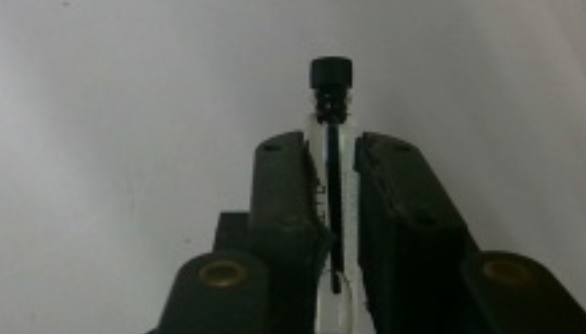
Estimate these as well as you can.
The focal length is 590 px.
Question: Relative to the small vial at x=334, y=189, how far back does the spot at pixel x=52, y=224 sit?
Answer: 6.9 cm.

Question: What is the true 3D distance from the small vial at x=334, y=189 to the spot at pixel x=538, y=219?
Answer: 10.0 cm.

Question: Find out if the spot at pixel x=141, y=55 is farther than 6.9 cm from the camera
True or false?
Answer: True.

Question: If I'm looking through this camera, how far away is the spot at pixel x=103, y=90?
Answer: 16.0 cm.

